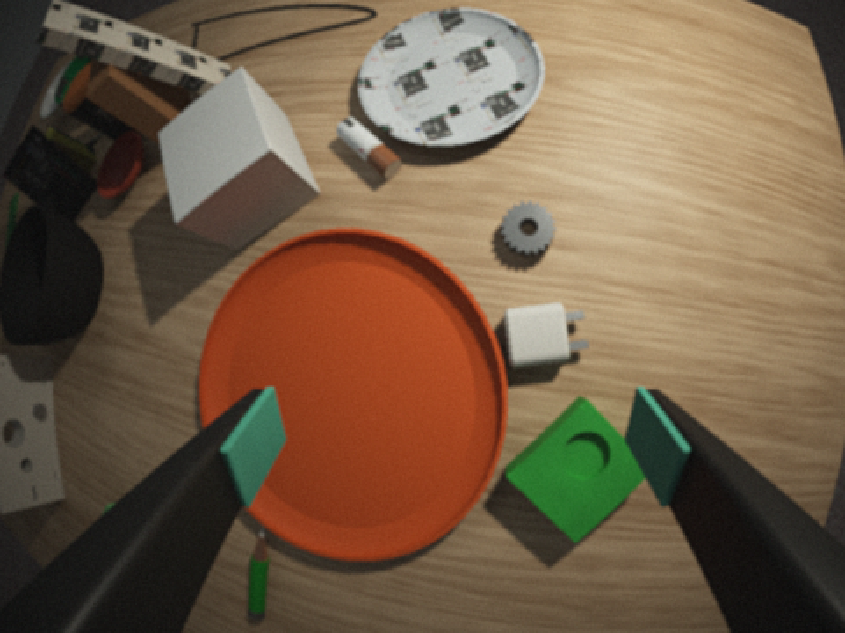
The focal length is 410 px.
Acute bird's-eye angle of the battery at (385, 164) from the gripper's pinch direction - 46°
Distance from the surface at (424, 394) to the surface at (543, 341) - 100 millimetres
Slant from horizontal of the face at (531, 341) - 0°
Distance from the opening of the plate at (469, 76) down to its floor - 16 millimetres
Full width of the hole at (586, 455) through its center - 36 millimetres
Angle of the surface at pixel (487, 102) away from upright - 90°
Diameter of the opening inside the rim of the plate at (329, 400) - 268 millimetres
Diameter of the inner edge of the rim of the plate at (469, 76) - 163 millimetres
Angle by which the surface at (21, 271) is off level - 85°
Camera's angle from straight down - 13°
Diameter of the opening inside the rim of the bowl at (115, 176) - 83 millimetres
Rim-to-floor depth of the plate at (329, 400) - 16 millimetres
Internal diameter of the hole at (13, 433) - 39 millimetres
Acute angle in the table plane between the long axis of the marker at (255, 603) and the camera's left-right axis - 76°
